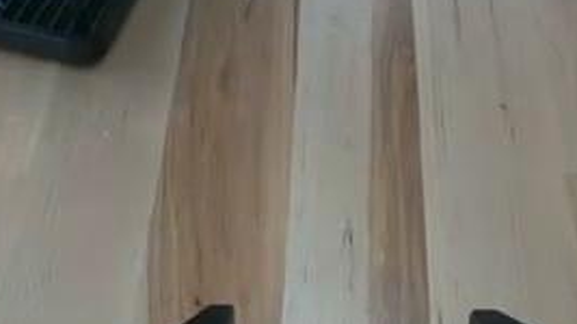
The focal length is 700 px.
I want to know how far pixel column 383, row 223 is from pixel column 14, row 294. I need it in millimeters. 115 millimeters
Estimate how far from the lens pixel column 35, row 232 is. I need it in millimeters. 220 millimeters
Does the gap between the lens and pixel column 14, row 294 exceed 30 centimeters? no
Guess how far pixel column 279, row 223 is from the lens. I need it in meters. 0.222 meters
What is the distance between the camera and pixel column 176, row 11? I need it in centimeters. 27.8 centimeters
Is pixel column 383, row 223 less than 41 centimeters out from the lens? yes
